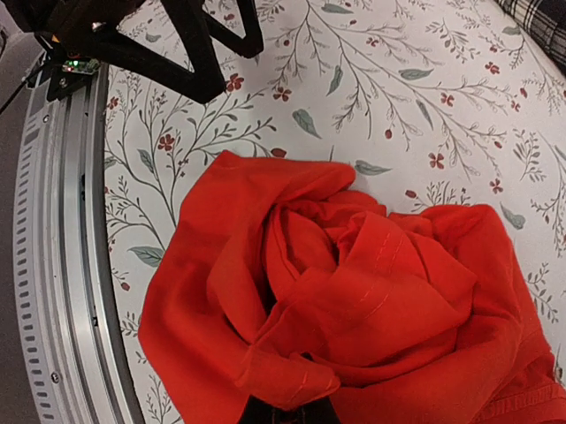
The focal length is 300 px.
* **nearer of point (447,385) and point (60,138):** point (447,385)
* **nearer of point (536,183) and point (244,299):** point (244,299)
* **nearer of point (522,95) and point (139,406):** point (139,406)
